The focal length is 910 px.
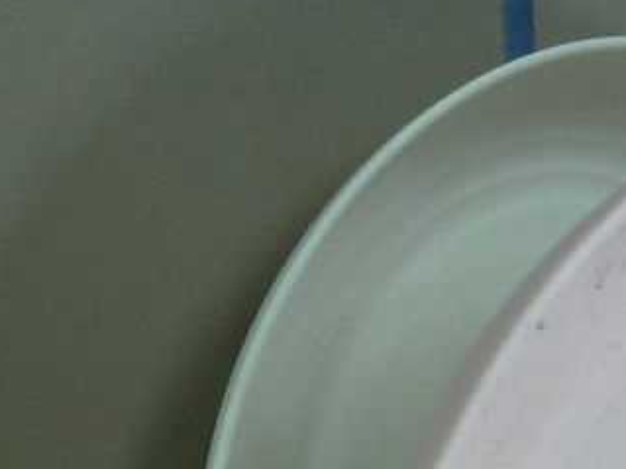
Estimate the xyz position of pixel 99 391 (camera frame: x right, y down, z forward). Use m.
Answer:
(-0.046, 0.034, 0.192)

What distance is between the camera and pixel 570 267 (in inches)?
6.33

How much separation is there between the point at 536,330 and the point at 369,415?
0.212 feet

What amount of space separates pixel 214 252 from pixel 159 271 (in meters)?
0.01

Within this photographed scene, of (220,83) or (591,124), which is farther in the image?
(591,124)

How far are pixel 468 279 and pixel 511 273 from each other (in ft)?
0.04

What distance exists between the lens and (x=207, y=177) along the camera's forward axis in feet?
0.66

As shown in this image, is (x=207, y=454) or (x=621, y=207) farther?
(x=207, y=454)

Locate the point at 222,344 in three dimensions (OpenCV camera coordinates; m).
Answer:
(-0.020, 0.025, 0.204)

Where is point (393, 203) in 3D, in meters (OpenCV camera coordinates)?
(0.018, -0.007, 0.212)

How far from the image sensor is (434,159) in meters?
0.21

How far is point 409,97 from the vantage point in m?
0.22

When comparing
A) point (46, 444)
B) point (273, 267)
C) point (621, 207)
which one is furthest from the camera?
point (273, 267)

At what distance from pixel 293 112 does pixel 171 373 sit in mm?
65

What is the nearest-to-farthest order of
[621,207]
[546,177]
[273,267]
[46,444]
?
[621,207] < [46,444] < [273,267] < [546,177]

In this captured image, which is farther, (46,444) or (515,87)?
(515,87)

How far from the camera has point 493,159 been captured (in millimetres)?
222

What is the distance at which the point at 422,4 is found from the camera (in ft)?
0.73

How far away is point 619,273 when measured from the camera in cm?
17.7

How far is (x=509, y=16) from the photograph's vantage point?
0.23 m

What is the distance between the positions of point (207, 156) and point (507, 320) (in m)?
0.08

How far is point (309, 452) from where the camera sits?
0.688 ft
